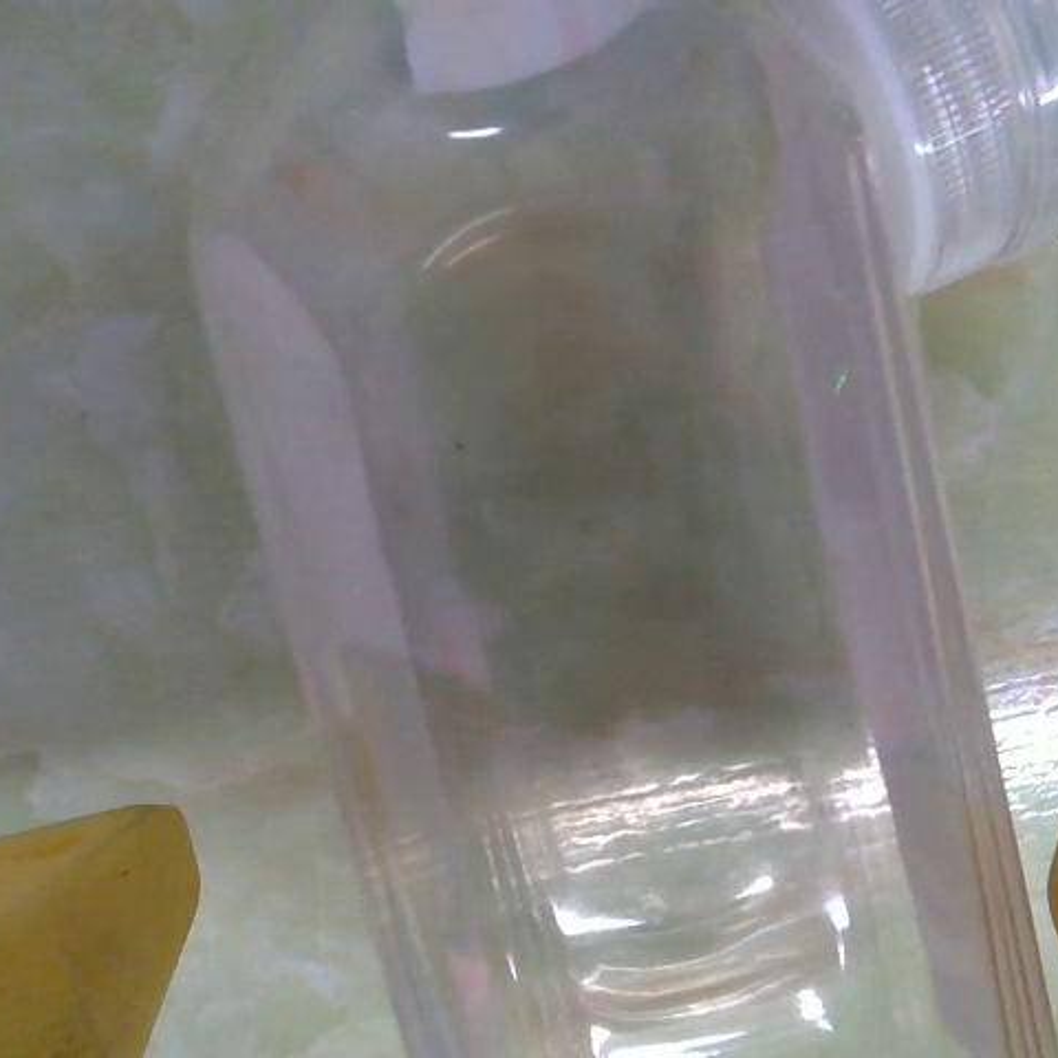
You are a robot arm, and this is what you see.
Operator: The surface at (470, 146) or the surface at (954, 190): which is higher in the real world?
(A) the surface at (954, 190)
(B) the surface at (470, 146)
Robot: (A) the surface at (954, 190)
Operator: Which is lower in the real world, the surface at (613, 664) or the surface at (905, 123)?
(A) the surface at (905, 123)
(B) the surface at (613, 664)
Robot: (B) the surface at (613, 664)
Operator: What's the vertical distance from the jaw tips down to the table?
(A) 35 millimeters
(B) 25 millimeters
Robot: (A) 35 millimeters
